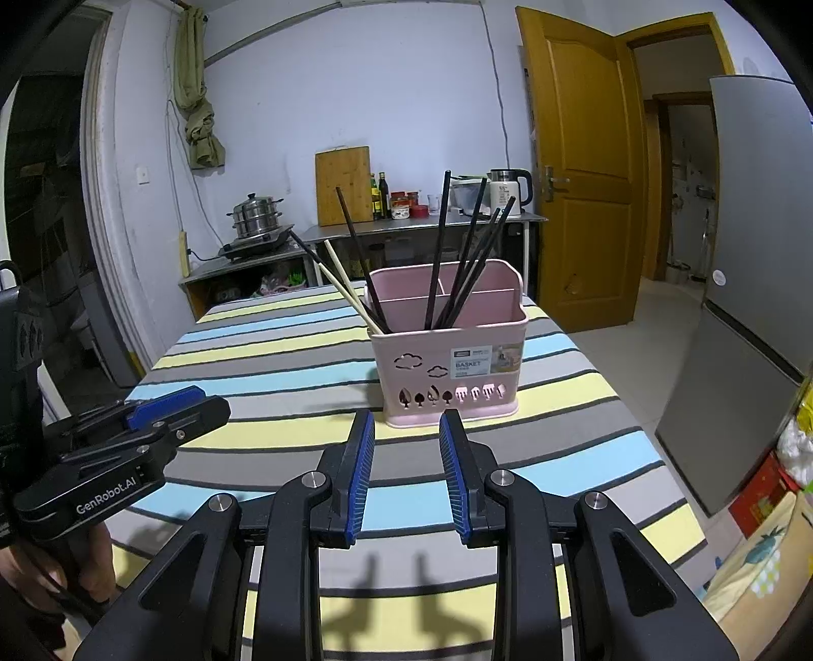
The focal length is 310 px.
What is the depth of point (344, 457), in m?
0.088
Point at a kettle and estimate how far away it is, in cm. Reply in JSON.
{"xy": [503, 186], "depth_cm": 124.3}
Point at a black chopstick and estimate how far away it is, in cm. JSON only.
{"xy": [458, 306], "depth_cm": 27.9}
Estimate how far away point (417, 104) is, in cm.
139.3
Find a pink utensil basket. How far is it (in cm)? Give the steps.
Position in the image: (464, 368)
Endpoints: (373, 350), (525, 334)
Size in the image = sqrt((525 - 373)^2 + (350 - 334)^2) = 153 px
Real size ≈ 13.8 cm
Depth = focal length * real size / size in the image = 310 * 13.8 / 153 = 28.0 cm
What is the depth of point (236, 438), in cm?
32.3
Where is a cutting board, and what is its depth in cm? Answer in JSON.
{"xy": [345, 168], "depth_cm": 152.1}
